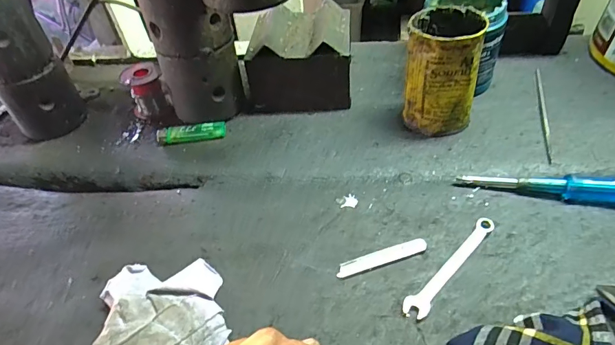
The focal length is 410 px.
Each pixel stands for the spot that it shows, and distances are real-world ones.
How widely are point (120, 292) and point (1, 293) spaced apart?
5.17 inches

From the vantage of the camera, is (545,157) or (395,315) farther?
(545,157)

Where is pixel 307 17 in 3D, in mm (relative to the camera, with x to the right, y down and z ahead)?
(0, -199, 528)

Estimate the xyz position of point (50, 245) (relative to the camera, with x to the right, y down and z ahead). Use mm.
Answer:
(-253, 72, 405)

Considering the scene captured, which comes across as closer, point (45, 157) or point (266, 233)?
point (266, 233)

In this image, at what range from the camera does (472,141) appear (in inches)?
17.29

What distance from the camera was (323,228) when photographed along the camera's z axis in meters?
0.38

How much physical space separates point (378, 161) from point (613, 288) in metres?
0.22

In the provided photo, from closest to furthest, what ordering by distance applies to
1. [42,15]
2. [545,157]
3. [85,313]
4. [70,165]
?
[85,313]
[545,157]
[70,165]
[42,15]

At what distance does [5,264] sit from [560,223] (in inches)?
20.10

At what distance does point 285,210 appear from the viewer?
0.40m

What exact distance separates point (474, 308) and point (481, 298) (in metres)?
0.01

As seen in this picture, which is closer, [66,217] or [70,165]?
[66,217]

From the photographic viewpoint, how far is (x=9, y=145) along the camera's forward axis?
513 mm

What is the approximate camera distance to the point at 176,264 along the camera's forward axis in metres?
0.37

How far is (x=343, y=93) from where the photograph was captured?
491mm

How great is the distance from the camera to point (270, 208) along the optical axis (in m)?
0.41

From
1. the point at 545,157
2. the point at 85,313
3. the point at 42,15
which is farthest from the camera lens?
the point at 42,15

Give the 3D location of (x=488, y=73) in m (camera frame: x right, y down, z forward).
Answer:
(0.212, -0.116, 0.481)

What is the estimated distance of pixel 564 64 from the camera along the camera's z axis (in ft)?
1.74

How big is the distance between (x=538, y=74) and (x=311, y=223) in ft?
1.19

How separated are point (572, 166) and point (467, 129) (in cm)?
10.6

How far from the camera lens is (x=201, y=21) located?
0.42m
